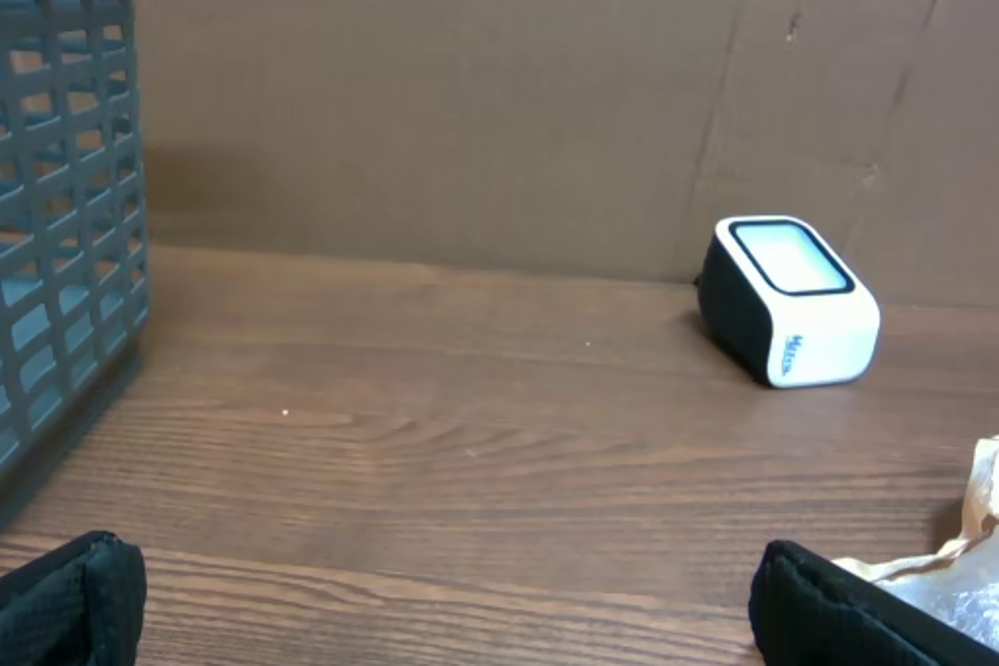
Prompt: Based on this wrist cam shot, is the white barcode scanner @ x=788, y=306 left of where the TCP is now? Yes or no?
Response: No

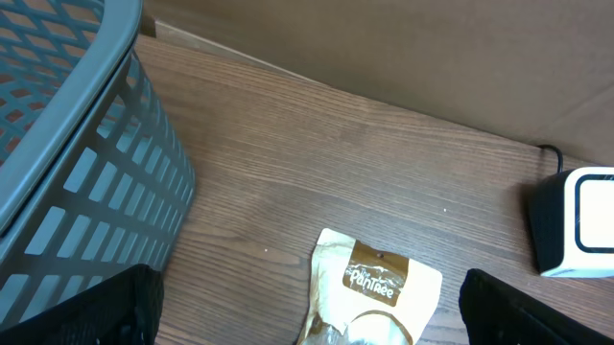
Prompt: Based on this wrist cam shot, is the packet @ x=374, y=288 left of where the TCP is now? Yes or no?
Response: No

